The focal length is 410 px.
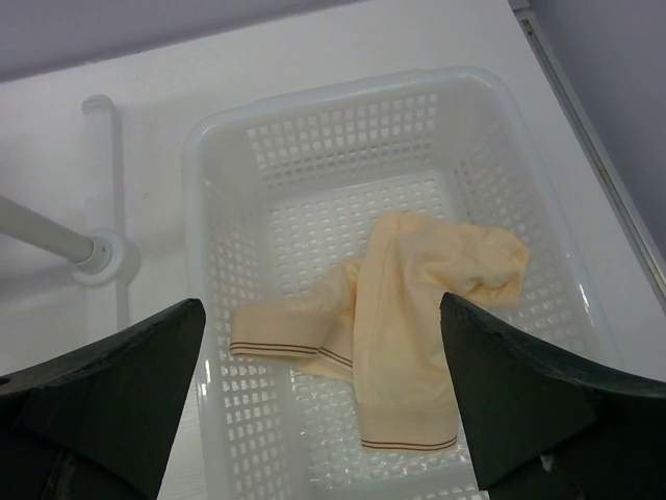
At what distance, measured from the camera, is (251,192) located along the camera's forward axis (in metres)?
0.381

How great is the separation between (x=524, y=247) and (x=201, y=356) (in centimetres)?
24.4

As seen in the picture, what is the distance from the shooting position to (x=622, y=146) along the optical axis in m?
0.421

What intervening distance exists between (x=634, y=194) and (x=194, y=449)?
0.487m

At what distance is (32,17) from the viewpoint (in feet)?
1.400

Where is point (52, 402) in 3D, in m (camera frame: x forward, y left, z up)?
(0.071, 0.049, -0.026)

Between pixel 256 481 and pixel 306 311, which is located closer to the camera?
pixel 256 481

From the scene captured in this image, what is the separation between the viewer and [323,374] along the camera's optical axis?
35.1 centimetres

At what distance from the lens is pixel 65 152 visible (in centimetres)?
44.5

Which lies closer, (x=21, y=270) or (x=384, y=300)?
(x=384, y=300)

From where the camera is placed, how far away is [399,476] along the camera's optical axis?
0.329 metres

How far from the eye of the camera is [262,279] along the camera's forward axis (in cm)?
37.6

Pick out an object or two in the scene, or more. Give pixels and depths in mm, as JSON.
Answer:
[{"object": "cream briefs", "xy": [406, 314], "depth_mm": 333}, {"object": "basket", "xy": [343, 88], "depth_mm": 329}]

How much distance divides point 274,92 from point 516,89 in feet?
0.871

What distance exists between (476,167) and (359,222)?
0.384 ft

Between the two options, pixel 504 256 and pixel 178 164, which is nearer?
pixel 504 256

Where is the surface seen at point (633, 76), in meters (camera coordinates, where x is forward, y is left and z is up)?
(0.391, -0.287, 0.169)

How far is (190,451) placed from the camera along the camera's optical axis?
1.131 ft
